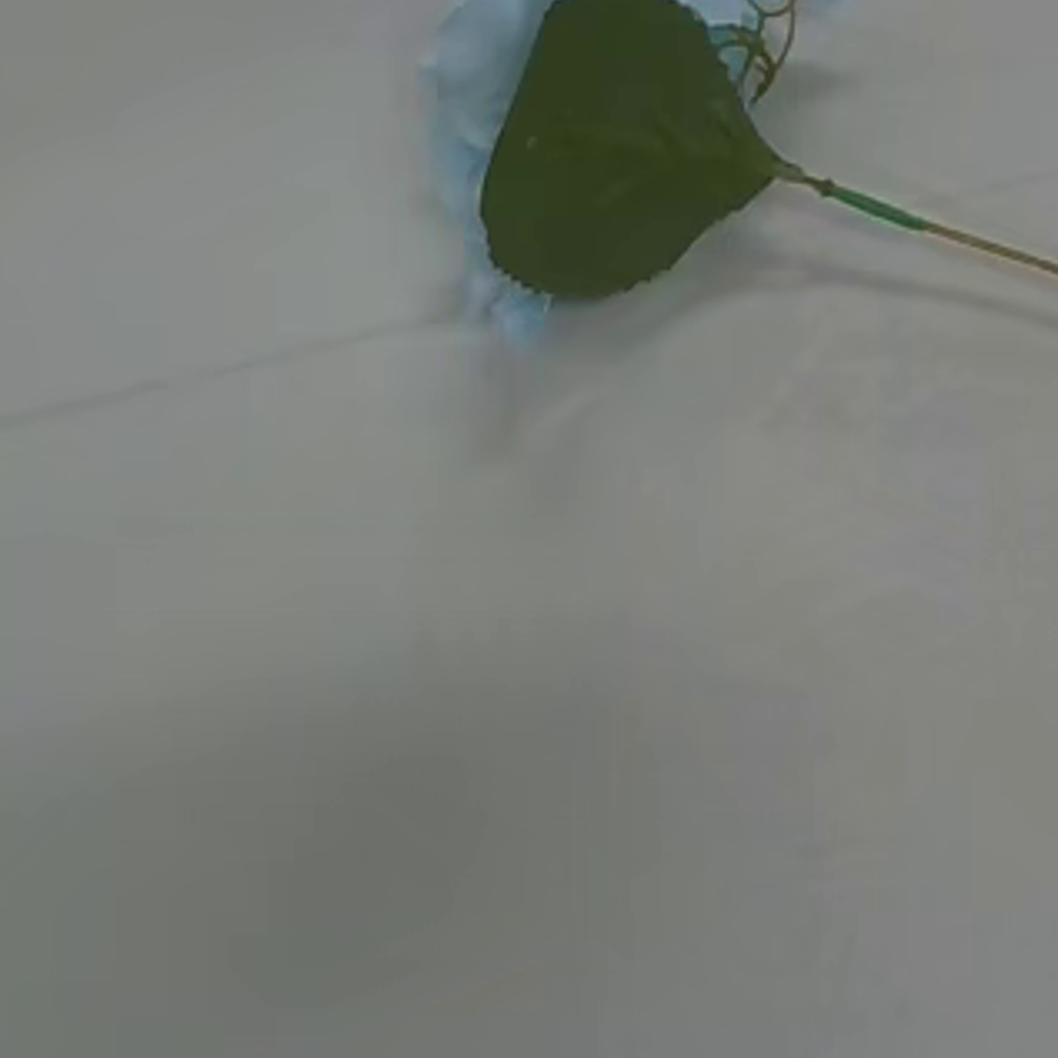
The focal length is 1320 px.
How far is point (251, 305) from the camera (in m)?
0.417
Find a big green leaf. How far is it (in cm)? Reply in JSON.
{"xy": [612, 141], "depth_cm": 37.1}
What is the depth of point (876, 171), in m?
0.418
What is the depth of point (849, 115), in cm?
42.7
